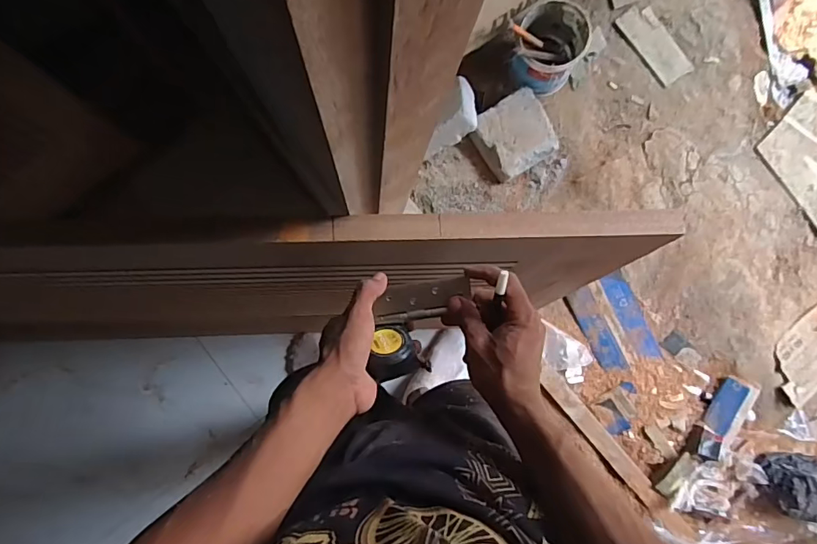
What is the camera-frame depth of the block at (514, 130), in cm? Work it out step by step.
Opposite edges: (479, 156), (547, 115)
Real size across the view ≈ 22.2 cm
Size in the image = √((547 - 479)² + (156 - 115)²) = 79 px
Focal length ≈ 490 px
Distance from the camera = focal length · real size / size in the image = 490 · 22.2 / 79 = 137.7 cm
